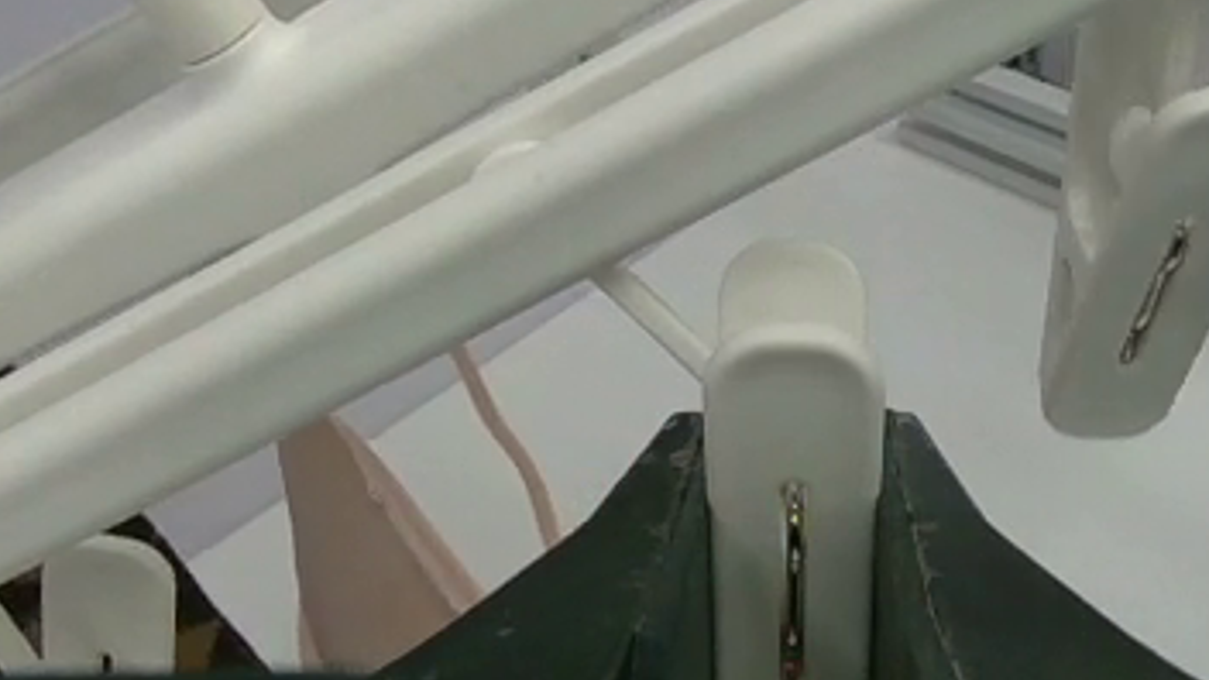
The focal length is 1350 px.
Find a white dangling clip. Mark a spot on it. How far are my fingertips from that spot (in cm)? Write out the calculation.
Where the fingertips would meet: at (792, 450), depth ≈ 14.9 cm
White dangling clip: at (791, 379), depth ≈ 11.0 cm
Forward = object depth - fingertip depth = 11.0 - 14.9 = -3.9 cm
Right of the fingertips ≈ 0.0 cm
Down from the fingertips ≈ -1.1 cm
Straight-line distance = √(forward² + right² + down²) = √((-3.9)² + 0.0² + (-1.1)²) = 4.1 cm
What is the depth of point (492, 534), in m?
0.642
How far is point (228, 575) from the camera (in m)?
0.636
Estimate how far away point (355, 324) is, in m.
0.132
